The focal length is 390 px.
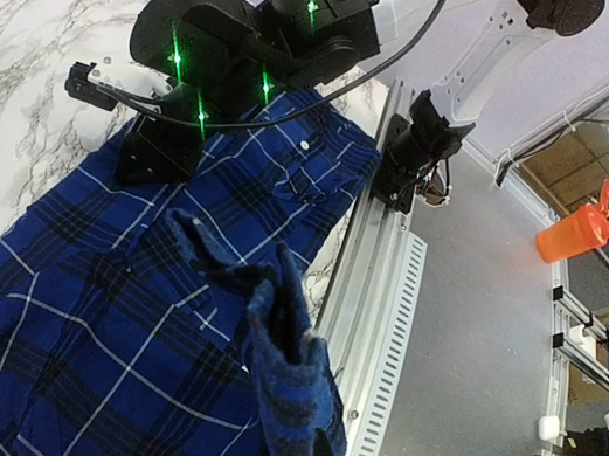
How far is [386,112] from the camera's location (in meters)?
0.659

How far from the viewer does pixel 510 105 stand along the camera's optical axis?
0.666m

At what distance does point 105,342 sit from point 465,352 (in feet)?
1.556

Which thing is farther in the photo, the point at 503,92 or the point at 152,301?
the point at 503,92

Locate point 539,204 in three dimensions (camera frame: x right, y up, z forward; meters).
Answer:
(0.554, 0.060, 0.819)

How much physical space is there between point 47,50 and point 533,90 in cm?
79.3

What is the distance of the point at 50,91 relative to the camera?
0.392 metres

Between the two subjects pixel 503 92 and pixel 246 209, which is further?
pixel 503 92

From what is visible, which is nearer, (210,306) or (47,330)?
(47,330)

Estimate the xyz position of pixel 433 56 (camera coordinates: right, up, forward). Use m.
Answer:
(0.243, 0.324, 0.673)

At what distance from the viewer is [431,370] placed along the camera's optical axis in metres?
0.486

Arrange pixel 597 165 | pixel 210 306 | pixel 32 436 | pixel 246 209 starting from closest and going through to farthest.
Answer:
pixel 32 436 < pixel 210 306 < pixel 246 209 < pixel 597 165

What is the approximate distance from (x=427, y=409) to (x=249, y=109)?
1.365 feet

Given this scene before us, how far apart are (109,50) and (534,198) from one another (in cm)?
90.0

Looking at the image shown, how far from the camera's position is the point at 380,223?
544 millimetres

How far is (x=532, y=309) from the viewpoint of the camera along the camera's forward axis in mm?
652

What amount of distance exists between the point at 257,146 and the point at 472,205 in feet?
1.381

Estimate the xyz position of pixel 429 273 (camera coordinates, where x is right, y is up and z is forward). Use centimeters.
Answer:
(18.2, -6.5, 55.3)

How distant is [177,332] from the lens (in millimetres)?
341

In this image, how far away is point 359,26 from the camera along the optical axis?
0.815ft

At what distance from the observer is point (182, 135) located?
0.323 meters

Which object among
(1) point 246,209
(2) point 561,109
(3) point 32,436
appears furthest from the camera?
(2) point 561,109

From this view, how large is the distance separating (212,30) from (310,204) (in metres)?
0.281
